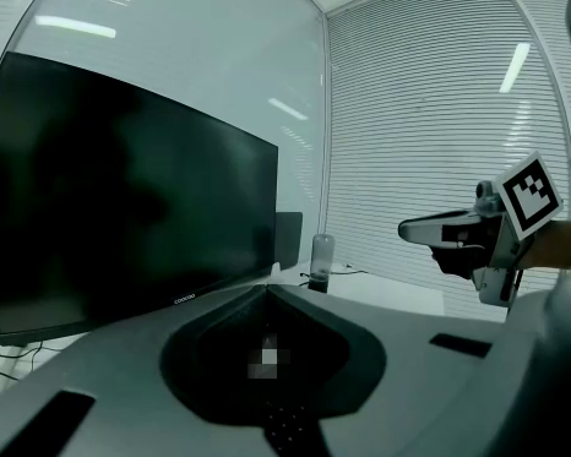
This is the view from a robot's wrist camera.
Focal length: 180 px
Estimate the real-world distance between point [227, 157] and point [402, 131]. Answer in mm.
770

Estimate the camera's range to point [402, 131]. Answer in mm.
681

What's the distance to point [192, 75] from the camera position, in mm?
373

